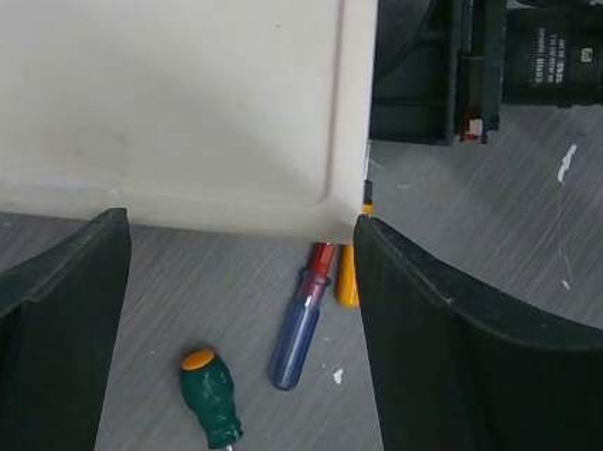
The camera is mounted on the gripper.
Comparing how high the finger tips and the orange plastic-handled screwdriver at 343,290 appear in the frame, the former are higher.
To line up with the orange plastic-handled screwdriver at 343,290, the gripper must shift right.
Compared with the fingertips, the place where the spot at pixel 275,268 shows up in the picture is lower.
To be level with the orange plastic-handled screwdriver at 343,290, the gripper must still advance 0.09 m.
